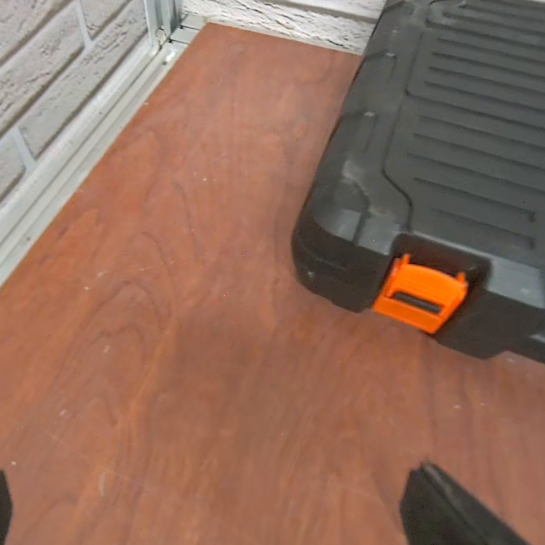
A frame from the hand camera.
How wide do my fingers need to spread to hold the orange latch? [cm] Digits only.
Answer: 3.7
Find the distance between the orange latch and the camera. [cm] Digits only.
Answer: 21.5
